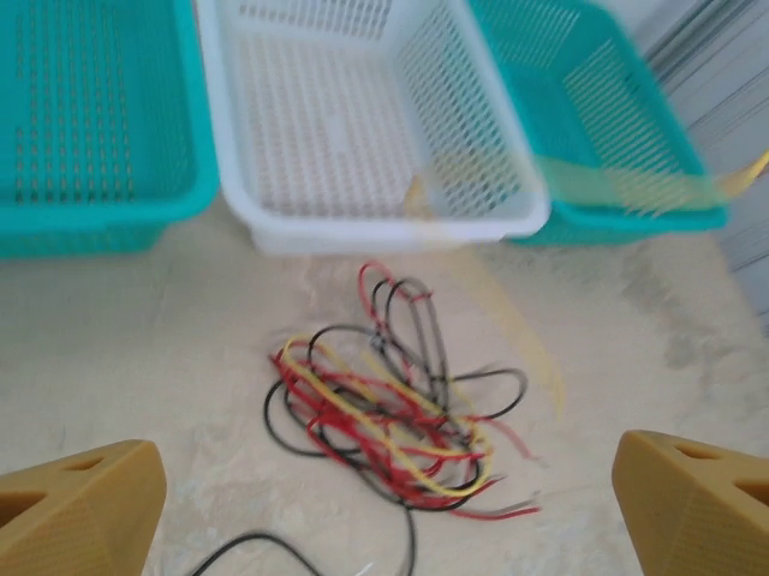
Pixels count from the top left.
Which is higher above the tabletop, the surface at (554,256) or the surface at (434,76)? the surface at (434,76)
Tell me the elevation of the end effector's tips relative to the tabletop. about 25.9 centimetres
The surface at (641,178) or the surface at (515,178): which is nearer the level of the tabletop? the surface at (641,178)
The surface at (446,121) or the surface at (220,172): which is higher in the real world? the surface at (220,172)
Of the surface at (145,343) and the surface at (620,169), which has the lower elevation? the surface at (145,343)
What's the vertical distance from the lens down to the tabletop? about 35.1 centimetres
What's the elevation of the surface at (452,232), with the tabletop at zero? about 10.4 centimetres
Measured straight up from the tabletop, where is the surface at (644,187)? about 4.6 centimetres
